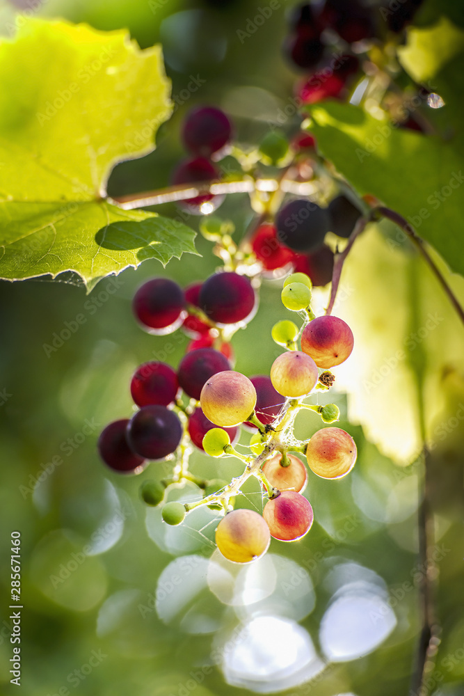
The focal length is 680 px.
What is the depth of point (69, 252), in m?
0.18
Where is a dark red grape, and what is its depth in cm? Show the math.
Position in the image: (227, 298)
Opposite edges: (200, 293), (255, 303)
Size in pixels = √((255 - 200)² + (303 - 293)²) = 56 px
True size ≈ 1.6 cm
Depth = focal length · true size / size in pixels = 680 · 1.6 / 56 = 19.4 cm
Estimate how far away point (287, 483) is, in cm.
15.1
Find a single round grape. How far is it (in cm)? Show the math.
Position in the image: (154, 432)
Opposite edges: (127, 440), (180, 424)
Size in pixels = √((180 - 127)² + (440 - 424)²) = 55 px
True size ≈ 1.5 cm
Depth = focal length · true size / size in pixels = 680 · 1.5 / 55 = 18.5 cm
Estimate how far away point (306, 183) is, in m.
0.24
